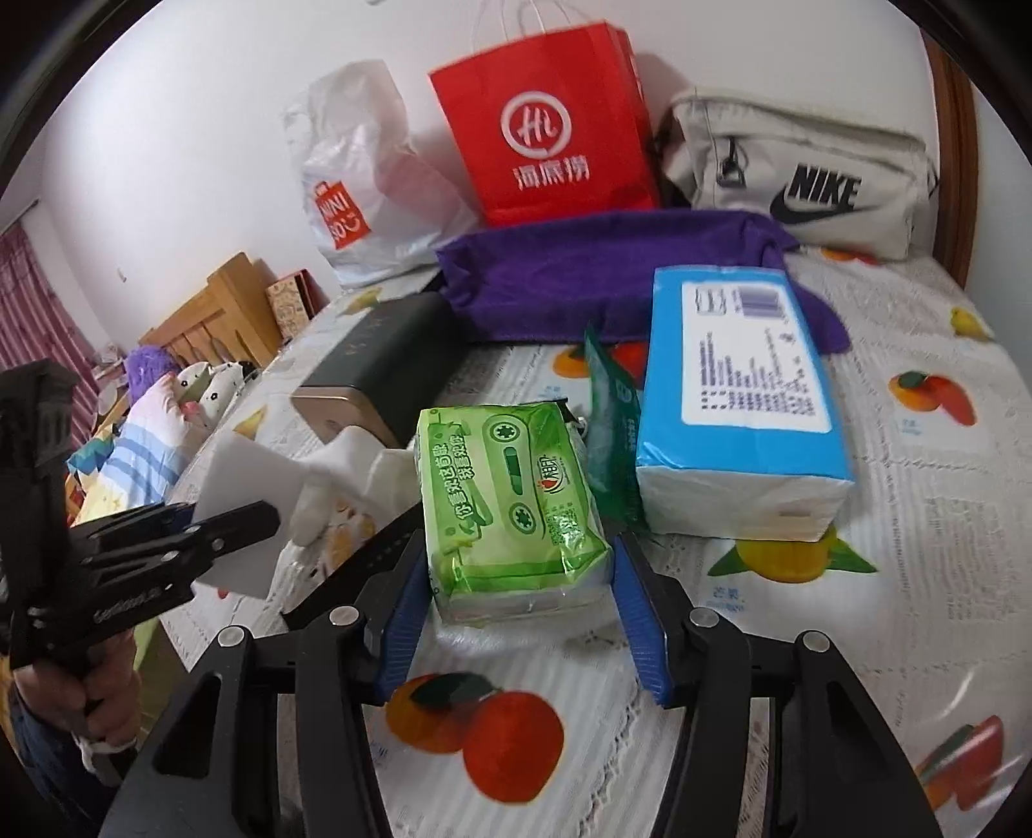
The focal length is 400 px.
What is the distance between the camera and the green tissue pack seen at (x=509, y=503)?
11.6 centimeters
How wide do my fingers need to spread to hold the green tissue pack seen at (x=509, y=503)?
5.1 centimeters
